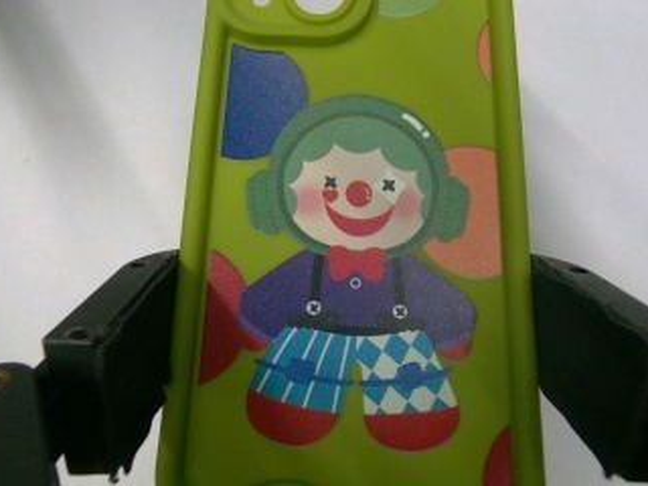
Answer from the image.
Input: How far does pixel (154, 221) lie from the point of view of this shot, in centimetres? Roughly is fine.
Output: 17 cm
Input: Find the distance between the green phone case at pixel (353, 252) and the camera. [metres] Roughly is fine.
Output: 0.08 m
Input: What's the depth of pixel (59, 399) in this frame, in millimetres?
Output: 60 mm
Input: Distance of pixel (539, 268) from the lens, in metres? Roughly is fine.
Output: 0.08 m
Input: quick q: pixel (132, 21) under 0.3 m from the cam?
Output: yes
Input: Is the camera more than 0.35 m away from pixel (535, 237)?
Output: no
